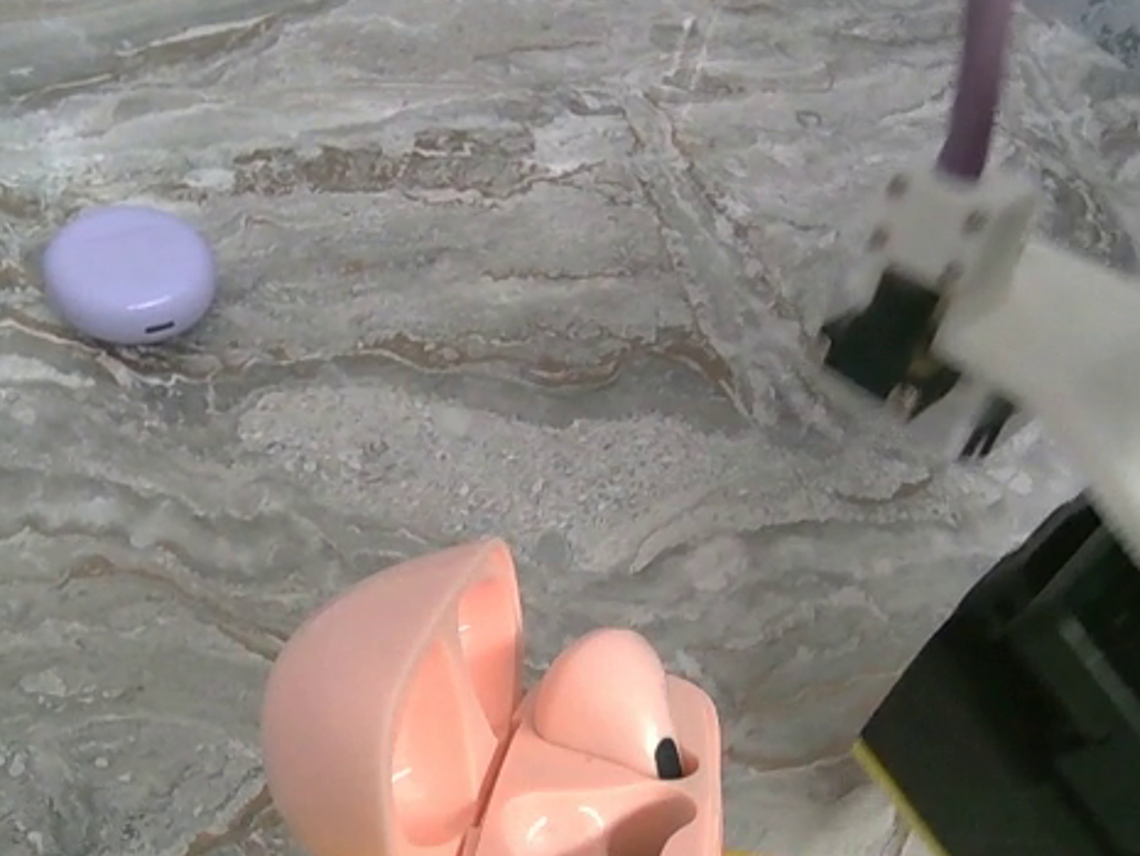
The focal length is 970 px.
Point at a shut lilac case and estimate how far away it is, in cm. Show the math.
Position in the image: (131, 273)
Edge pixels: (42, 274), (214, 274)
Size in pixels = 214 − 42 = 172 px
True size ≈ 4.9 cm
Distance from the camera = focal length × true size / size in pixels = 970 × 4.9 / 172 = 27.6 cm
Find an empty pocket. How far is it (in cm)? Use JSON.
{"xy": [623, 844], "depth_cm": 8.2}
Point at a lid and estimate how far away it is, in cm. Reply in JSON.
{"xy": [378, 722], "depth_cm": 6.7}
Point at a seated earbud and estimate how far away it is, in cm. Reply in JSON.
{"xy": [611, 697], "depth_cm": 8.8}
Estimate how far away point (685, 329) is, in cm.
34.8
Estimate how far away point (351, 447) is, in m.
0.29
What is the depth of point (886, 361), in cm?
17.6
